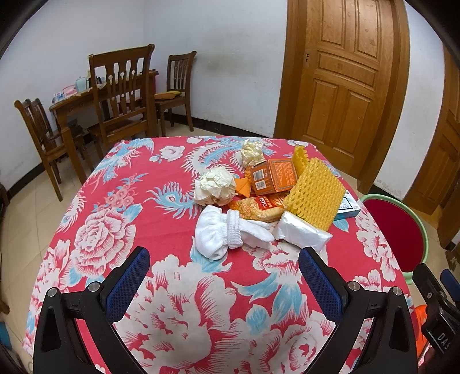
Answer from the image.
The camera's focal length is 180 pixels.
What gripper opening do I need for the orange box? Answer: 4.4 centimetres
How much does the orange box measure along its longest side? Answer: 6.6 centimetres
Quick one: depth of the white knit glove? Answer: 18.7 centimetres
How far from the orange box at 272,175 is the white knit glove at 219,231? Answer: 10.0 centimetres
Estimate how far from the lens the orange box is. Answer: 22.4 centimetres
